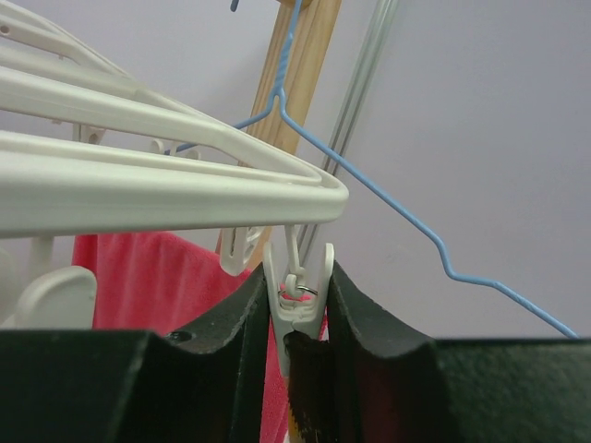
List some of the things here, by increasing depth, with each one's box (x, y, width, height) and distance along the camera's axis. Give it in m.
white plastic drying rack: [0, 0, 348, 328]; 0.057 m
wooden post: [247, 0, 94, 269]; 0.232 m
red cloth: [72, 232, 216, 211]; 0.300 m
grey metal pole: [297, 0, 101, 266]; 0.696 m

